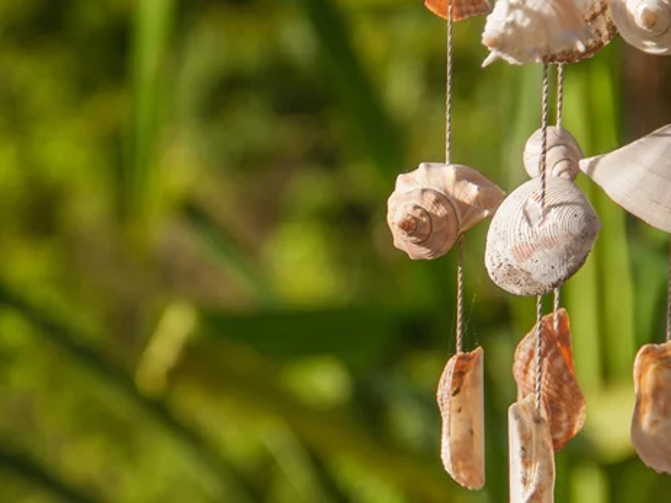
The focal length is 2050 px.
(1) Could you tell me the width of the spiral shell seen at (541, 237) (cm)? Round it. Format: JSON
Solution: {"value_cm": 4}
(2) Estimate how far the seashell seen at (529, 473) lies from the spiral shell seen at (541, 237) in the physical scene. I need it in cm. Round it. Format: JSON
Solution: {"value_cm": 8}
